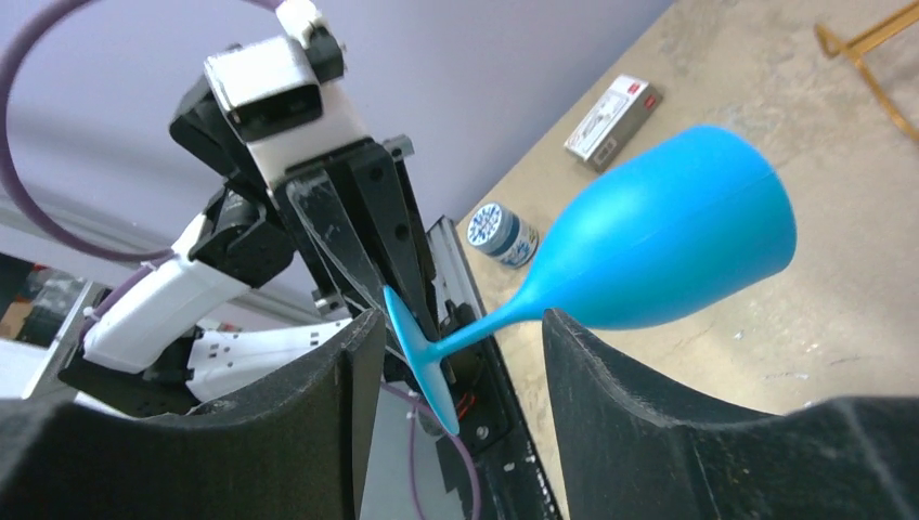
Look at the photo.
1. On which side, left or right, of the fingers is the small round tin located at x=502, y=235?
right
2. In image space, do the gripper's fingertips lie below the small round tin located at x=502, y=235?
yes
